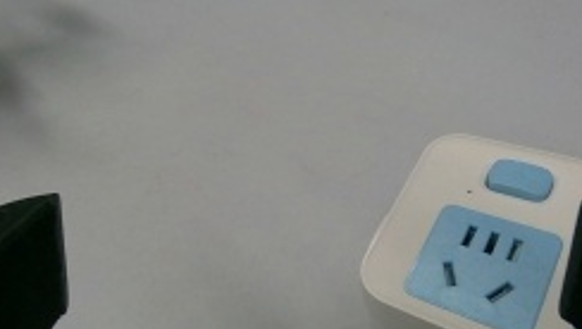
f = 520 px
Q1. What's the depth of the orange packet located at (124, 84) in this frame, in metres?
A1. This image doesn't seem to have an orange packet in it.

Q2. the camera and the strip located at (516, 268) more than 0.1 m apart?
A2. Yes

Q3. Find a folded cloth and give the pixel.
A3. This image doesn't seem to have a folded cloth in it.

